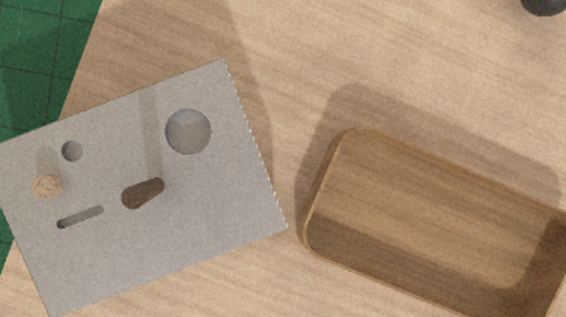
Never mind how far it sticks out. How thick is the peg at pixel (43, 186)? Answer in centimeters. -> 1.0 centimeters
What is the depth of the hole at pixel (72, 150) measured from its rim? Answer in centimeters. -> 0.7 centimeters
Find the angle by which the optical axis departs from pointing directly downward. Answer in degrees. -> 8°
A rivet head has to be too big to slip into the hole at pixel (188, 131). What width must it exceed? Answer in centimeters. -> 2.0 centimeters
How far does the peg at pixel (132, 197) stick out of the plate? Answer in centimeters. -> 6.7 centimeters
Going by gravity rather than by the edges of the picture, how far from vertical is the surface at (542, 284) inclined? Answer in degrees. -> 1°
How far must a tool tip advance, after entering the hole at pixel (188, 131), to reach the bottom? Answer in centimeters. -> 1.3 centimeters
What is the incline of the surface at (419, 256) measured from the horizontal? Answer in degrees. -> 0°
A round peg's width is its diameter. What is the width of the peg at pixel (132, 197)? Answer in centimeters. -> 0.7 centimeters
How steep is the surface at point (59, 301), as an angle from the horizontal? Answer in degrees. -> 0°
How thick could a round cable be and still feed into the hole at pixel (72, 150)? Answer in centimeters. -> 0.9 centimeters
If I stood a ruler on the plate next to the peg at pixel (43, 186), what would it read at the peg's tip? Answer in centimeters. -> 1.0 centimeters
